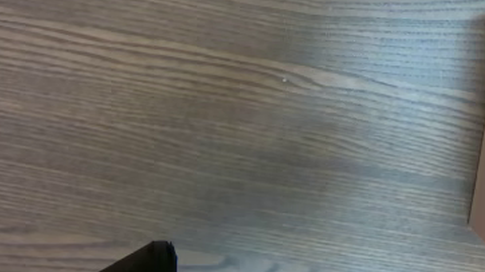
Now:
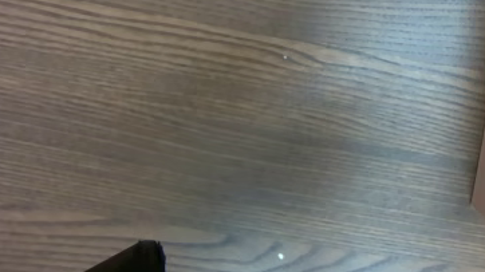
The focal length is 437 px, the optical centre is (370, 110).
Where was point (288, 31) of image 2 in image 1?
[287, 55]
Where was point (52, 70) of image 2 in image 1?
[55, 94]
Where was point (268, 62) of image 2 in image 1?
[268, 85]
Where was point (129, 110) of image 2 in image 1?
[130, 133]
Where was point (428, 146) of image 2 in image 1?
[425, 167]
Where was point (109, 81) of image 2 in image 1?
[110, 104]
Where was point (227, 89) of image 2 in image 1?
[227, 111]
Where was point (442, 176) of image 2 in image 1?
[440, 197]
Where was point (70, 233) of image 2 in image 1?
[69, 256]
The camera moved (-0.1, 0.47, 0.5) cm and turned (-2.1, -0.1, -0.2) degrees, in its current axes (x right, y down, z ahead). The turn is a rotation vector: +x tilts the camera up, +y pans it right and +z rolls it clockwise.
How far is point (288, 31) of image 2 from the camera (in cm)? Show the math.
Same point in image 1: (287, 55)
Lens distortion: small
Corrected for the turn = (287, 55) rotated by (2.1, 0.1, 0.2) degrees = (288, 38)
Disparity in y = 38 - 31 = 7 px, too small to triangulate
Estimated depth ≈ 33.2 cm
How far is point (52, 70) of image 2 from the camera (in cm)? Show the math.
Same point in image 1: (55, 94)
Lens distortion: small
Corrected for the turn = (55, 94) rotated by (2.1, 0.1, 0.2) degrees = (56, 77)
Disparity in y = 77 - 70 = 7 px, too small to triangulate
Estimated depth ≈ 31.9 cm
